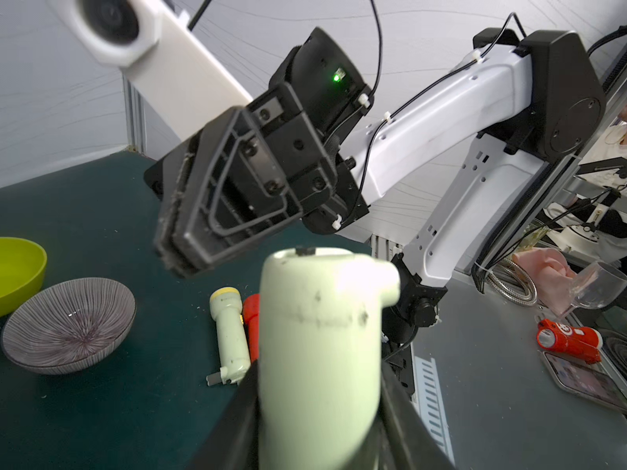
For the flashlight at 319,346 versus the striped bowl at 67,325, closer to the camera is the flashlight.
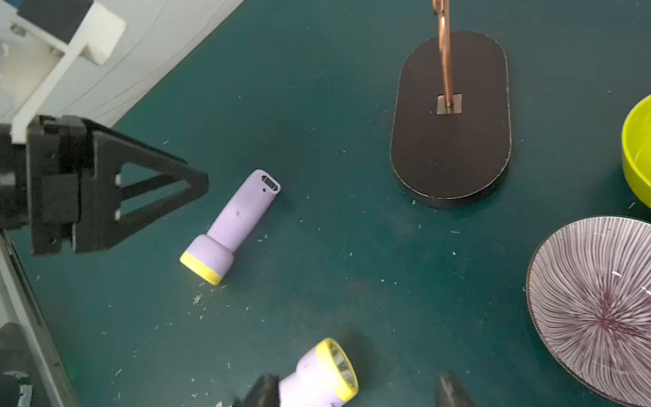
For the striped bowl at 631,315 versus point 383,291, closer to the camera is the striped bowl at 631,315.
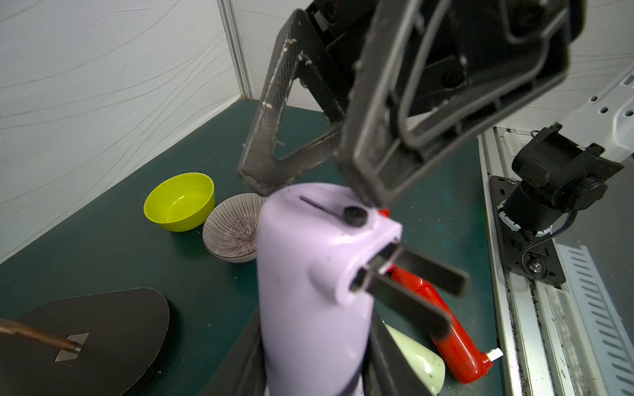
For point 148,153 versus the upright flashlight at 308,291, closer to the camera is the upright flashlight at 308,291.
